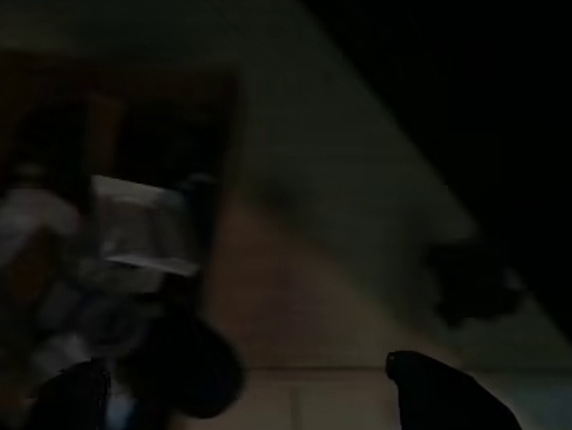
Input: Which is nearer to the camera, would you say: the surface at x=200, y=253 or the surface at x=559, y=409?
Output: surface at x=200, y=253
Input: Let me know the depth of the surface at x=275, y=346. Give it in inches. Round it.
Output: 32
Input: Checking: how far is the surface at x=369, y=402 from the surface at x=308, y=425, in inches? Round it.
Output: 3
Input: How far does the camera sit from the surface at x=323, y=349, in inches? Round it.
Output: 32
